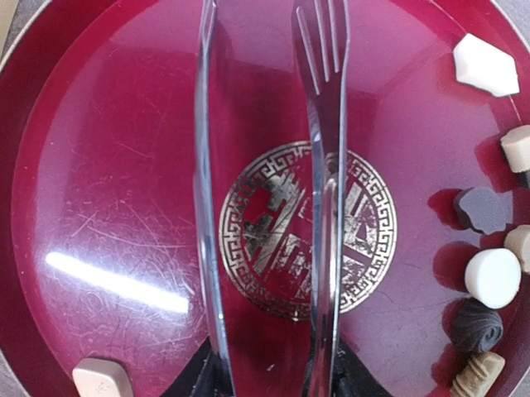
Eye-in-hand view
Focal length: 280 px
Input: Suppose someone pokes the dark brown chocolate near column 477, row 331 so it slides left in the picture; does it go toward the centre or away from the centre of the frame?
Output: toward the centre
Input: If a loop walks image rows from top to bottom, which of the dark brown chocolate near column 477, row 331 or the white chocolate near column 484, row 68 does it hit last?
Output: the dark brown chocolate
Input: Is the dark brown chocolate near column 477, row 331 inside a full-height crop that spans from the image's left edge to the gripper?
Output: no
